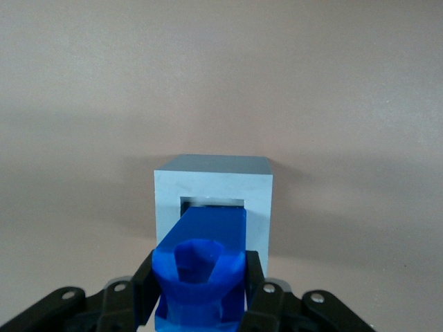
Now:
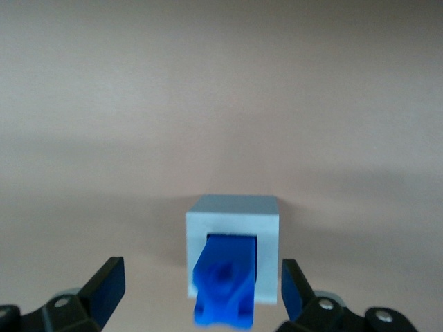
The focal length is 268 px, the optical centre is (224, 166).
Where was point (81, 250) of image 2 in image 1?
[28, 219]
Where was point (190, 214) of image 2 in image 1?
[159, 172]
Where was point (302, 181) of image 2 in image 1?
[299, 140]
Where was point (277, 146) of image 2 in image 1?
[271, 96]
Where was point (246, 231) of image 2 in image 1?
[231, 195]
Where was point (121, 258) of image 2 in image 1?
on the gripper
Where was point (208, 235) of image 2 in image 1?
[183, 201]
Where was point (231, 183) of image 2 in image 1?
[214, 140]
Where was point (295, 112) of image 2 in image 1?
[297, 53]
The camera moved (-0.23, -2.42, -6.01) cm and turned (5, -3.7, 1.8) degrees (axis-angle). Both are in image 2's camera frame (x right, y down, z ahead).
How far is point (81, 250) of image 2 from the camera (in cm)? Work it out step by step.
Same point in image 1: (28, 219)
Lens distortion: small
Corrected for the turn = (28, 219) rotated by (-5, 3.7, -1.8) degrees = (52, 247)
Shift in x = 52 - 81 = -29 px
Pixels from centre = 52 - 224 = -172 px
Depth = (focal length * move right - pixels from centre * move ahead) / shift = (268 * (-0.23) - (-172) * (-6.01)) / (-29) = (-61.64 - 1033.72) / (-29) = -1095.36 / (-29) = 37.8 cm
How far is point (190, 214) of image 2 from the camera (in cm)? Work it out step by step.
Same point in image 1: (159, 172)
Lens distortion: small
Corrected for the turn = (159, 172) rotated by (-5, 3.7, -1.8) degrees = (177, 197)
Shift in y = 197 - 214 = -17 px
Pixels from centre = 197 - 166 = 31 px
Depth = (focal length * move down - pixels from centre * move ahead) / shift = (268 * (-2.42) - 31 * (-6.01)) / (-17) = (-648.56 - (-186.31)) / (-17) = -462.25 / (-17) = 27.2 cm
